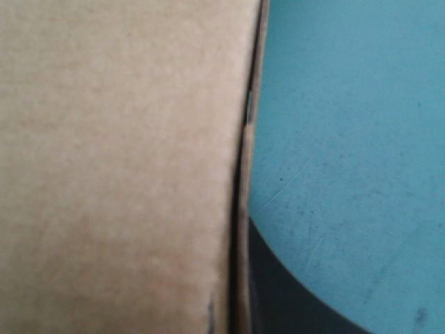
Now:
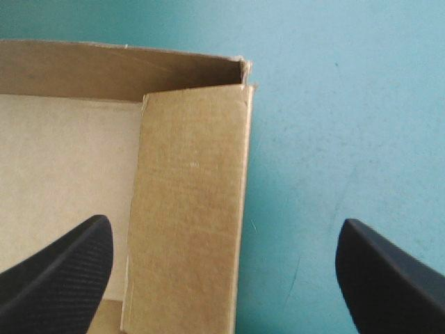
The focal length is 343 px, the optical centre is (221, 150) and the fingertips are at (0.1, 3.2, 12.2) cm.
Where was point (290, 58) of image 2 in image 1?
[367, 84]
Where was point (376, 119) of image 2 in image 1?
out of view
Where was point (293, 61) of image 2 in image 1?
[370, 88]
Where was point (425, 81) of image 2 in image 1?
out of view
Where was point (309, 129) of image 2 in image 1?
[371, 164]
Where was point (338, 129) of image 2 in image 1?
[407, 175]
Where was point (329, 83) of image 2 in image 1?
[406, 121]
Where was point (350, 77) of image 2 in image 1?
[432, 122]
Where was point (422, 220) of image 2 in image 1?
out of view
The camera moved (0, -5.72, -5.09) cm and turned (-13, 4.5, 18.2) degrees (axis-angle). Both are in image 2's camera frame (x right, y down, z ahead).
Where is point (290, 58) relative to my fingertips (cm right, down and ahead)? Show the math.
In image 1: (367, 84)
Lens distortion: small
With the camera's turn undone = (367, 84) rotated by (13, -4.5, -18.2) degrees = (306, -40)
Shift in y = -40 − 58 = -98 px
Pixels from centre = -40 − 150 = -190 px
Depth = (focal length × move down − pixels from centre × move ahead) / shift = (343 × (-5.72) − (-190) × (-5.09)) / (-98) = (-1961.96 − 967.1) / (-98) = -2929.06 / (-98) = 29.9 cm
Right of the camera = (x − centre x) × depth / focal length = (290 − 221) × 29.9 / 343 = 6.0 cm
Down from the camera = (y − centre y) × depth / focal length = (58 − 150) × 29.9 / 343 = -8.0 cm
From the fingertips = (right, down, depth) − fingertips = (6.0, -8.0, 29.9) − (0.1, 3.2, 12.2) = (5.9, -11.2, 17.7) cm
Would closing now pinch that exact spot? no
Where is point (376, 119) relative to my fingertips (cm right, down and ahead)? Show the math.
In image 1: out of view, so can't triangulate
Depth ≈ 29.2 cm
Right of the camera = (x − centre x) × depth / focal length = (376 − 221) × 29.2 / 343 = 13.2 cm
Down from the camera = (y − centre y) × depth / focal length = (119 − 150) × 29.2 / 343 = -2.6 cm
From the fingertips = (right, down, depth) − fingertips = (13.2, -2.6, 29.2) − (0.1, 3.2, 12.2) = (13.1, -5.8, 17.0) cm
Would closing now pinch that exact spot? no
